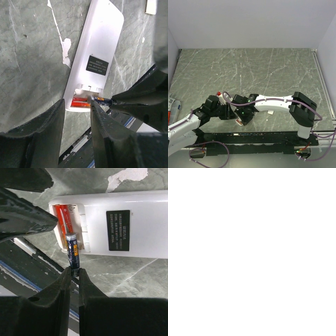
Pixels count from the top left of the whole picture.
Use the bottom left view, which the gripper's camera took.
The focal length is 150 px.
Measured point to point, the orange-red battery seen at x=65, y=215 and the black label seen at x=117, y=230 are 45 millimeters apart.
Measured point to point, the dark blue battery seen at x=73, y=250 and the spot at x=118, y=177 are 68 millimeters apart.
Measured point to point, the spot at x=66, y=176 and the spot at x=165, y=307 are 118 millimeters apart.
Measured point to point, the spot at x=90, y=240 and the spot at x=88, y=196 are 37 millimeters apart.
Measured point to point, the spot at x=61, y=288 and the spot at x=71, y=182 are 85 millimeters apart.
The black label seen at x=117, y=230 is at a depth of 120 millimeters.
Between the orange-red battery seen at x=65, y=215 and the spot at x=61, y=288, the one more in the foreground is the spot at x=61, y=288.
